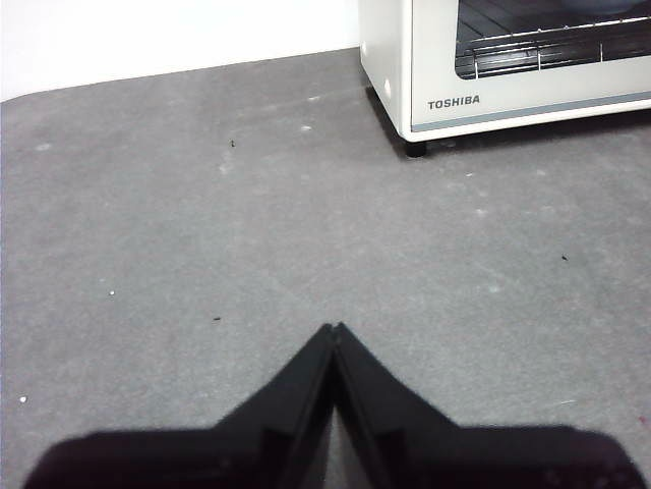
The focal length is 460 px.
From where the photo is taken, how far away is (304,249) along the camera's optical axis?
32.1cm

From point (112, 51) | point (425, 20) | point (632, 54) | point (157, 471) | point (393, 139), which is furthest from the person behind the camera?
point (112, 51)

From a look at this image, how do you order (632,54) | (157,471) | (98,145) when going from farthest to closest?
1. (98,145)
2. (632,54)
3. (157,471)

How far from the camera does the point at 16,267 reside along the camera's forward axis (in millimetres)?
335

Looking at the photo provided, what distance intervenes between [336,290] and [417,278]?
0.168ft

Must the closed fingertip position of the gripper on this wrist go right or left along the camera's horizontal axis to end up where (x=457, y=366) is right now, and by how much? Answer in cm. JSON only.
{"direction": "right", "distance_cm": 6.2}

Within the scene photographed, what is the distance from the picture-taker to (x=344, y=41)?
680mm

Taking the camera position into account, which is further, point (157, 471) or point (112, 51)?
point (112, 51)

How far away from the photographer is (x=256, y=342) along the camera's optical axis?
0.26 metres

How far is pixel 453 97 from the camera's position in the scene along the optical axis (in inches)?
14.19

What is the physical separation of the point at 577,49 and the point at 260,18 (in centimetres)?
44.1

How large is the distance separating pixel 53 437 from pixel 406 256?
0.22 m

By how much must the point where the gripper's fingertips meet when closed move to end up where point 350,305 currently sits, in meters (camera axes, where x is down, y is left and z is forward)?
(0.006, -0.009, 0.152)

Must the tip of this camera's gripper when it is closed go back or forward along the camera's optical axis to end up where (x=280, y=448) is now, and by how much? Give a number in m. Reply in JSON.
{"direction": "back", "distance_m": 0.058}

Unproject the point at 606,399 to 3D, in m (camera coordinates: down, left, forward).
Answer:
(0.071, -0.125, 0.212)

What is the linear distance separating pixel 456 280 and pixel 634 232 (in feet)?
0.41

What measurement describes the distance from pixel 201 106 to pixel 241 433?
550 mm

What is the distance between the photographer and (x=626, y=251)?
0.29 m

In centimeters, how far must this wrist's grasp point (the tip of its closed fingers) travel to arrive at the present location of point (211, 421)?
12.8

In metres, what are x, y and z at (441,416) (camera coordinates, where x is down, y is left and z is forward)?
(0.030, -0.019, 0.081)

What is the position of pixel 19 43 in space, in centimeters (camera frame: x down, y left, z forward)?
(-26.9, 41.8, 61.4)

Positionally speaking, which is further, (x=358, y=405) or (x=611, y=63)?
(x=611, y=63)

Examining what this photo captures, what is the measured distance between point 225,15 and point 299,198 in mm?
398

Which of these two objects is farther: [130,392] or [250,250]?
[250,250]

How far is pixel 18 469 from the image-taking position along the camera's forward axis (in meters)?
0.21

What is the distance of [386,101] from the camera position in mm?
420

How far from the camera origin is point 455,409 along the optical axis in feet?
0.71
